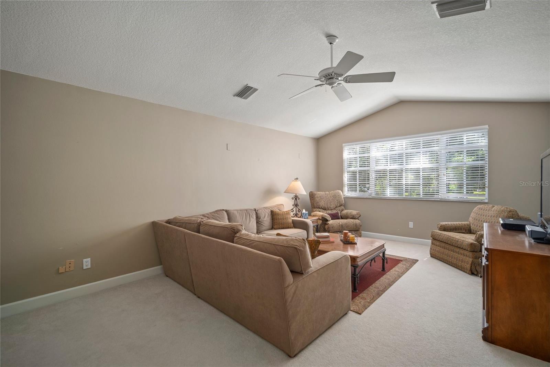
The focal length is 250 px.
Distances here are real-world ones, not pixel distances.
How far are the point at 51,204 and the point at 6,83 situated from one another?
1.29m

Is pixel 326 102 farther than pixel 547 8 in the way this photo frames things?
Yes

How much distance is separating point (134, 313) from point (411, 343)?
2567mm

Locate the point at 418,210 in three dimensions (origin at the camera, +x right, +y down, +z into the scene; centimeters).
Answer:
(291, 55, 504)

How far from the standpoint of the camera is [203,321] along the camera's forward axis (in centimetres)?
234

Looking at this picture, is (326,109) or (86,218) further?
(326,109)

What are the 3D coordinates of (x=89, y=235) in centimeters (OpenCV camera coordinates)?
(-224, 63, 302)

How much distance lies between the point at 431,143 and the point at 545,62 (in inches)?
89.7

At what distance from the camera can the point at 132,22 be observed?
216 centimetres

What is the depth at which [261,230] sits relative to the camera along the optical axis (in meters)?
4.53

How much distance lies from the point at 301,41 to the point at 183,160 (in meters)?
2.41

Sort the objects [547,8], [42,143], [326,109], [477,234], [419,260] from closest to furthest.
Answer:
[547,8] → [42,143] → [477,234] → [419,260] → [326,109]

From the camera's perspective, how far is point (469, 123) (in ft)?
14.6

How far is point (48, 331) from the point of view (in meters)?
2.24

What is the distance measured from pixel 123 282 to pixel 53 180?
1.48 m

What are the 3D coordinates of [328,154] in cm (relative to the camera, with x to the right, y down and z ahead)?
(139, -74, 645)

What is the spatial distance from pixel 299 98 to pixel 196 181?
2184 millimetres

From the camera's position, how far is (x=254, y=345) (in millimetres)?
1974

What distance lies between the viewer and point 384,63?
321cm

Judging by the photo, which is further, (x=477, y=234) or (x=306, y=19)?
(x=477, y=234)

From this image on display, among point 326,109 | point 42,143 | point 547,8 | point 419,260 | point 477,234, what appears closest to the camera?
point 547,8

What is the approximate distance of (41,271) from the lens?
106 inches

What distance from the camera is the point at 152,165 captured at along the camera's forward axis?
357 centimetres
